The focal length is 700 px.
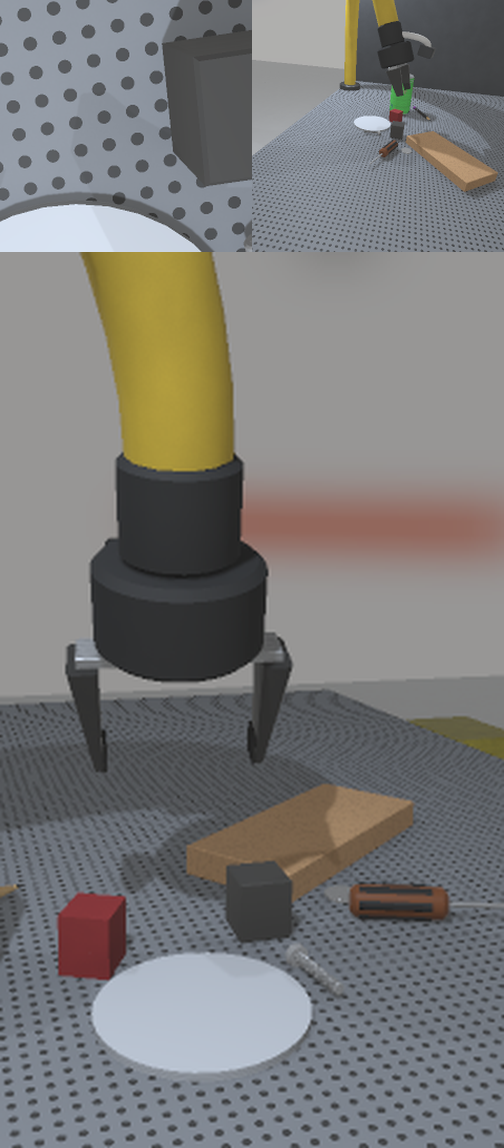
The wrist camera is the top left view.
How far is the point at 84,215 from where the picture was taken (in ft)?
0.65

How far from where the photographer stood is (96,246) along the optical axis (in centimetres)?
20.0

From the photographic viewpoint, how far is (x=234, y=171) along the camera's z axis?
0.17 metres

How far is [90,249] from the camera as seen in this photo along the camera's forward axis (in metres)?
0.20

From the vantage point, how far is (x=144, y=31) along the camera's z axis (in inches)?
7.61
